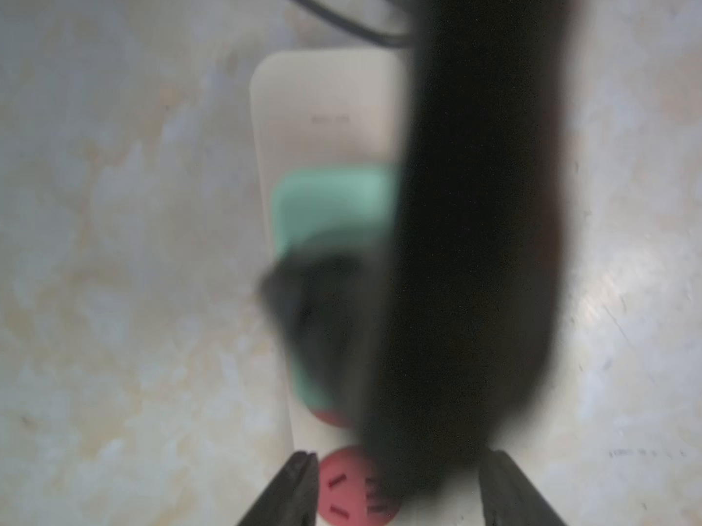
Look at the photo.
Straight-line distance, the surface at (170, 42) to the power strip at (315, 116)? around 5.2 cm
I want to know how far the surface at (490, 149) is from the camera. around 11.1 cm
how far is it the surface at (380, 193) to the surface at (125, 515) around 20.1 cm
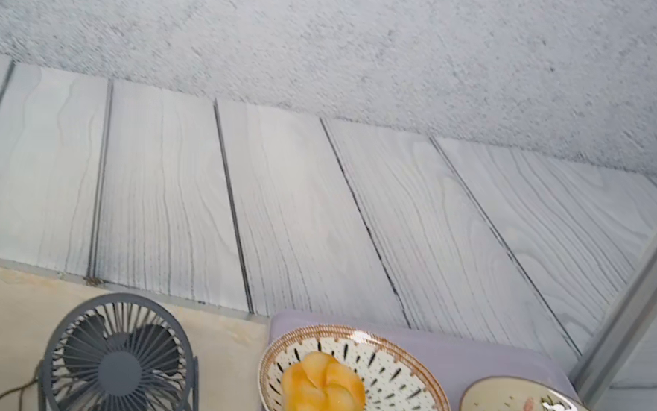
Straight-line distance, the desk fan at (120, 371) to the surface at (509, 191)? around 52.9 cm
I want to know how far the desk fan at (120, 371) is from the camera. around 38.6 cm
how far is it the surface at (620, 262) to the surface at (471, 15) around 34.9 cm
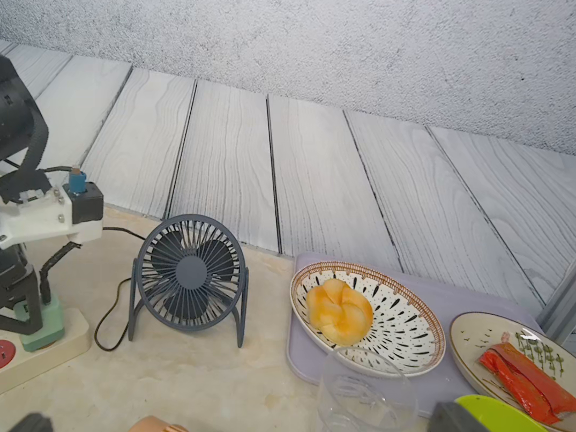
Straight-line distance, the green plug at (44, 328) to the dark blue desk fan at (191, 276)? around 15.8 cm
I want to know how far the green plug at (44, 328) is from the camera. around 32.6 cm
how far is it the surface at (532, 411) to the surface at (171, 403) around 40.0 cm
